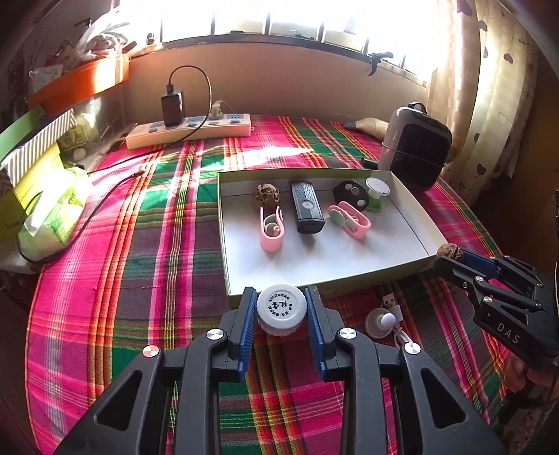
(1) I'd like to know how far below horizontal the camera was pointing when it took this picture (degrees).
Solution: 46
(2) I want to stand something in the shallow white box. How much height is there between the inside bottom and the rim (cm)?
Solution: 3.4
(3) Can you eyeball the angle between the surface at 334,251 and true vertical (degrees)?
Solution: 90
